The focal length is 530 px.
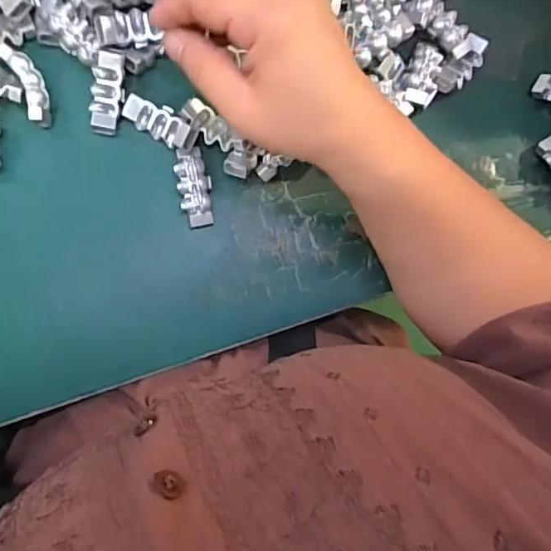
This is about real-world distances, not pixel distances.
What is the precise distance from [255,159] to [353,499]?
0.21 meters

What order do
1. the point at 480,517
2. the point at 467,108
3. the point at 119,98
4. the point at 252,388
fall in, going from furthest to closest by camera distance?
the point at 467,108 > the point at 119,98 > the point at 252,388 > the point at 480,517

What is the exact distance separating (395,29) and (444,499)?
0.27m

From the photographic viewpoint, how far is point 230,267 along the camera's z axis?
338mm

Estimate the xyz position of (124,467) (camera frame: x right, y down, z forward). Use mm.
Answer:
(-64, 81, 218)

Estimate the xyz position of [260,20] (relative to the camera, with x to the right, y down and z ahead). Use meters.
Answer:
(-0.007, -0.108, 0.230)

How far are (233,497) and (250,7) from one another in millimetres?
206

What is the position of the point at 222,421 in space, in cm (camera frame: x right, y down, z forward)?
(-2.4, 6.6, 23.5)

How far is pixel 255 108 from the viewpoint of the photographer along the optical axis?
0.820 feet

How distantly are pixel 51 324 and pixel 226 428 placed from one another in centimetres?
15.8

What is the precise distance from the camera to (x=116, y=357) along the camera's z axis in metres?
0.33

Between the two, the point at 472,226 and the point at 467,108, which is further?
the point at 467,108

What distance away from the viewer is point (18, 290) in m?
0.33

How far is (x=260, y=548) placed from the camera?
0.20m

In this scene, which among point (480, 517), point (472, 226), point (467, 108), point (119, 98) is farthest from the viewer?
point (467, 108)

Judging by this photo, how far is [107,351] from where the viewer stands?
333 millimetres

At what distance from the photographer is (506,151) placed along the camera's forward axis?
37.4cm

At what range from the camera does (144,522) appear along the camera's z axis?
193 mm

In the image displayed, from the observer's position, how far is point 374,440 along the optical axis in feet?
0.71

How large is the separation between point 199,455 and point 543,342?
194 mm

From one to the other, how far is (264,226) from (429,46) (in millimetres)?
159

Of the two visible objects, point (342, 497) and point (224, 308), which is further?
point (224, 308)

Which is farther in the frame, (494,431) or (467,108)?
(467,108)
